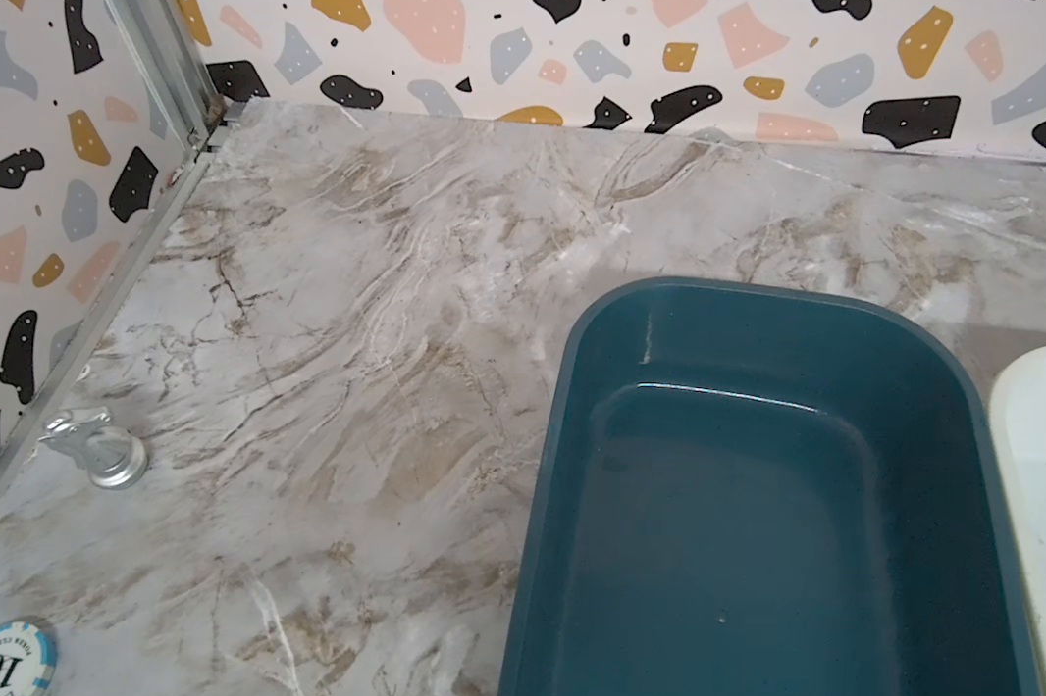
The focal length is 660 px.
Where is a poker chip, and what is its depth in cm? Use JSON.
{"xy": [3, 671], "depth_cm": 28.9}
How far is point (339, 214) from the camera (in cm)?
43.4
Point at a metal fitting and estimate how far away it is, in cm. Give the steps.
Location: (97, 449)
Opposite edges: (57, 413), (139, 477)
Apparent span = sqrt((139 - 57)^2 + (477 - 413)^2) = 104 px
True span: about 4.9 cm
Depth = focal length * true span / apparent span = 660 * 4.9 / 104 = 31.1 cm
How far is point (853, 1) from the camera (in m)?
0.395
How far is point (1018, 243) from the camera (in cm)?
38.2
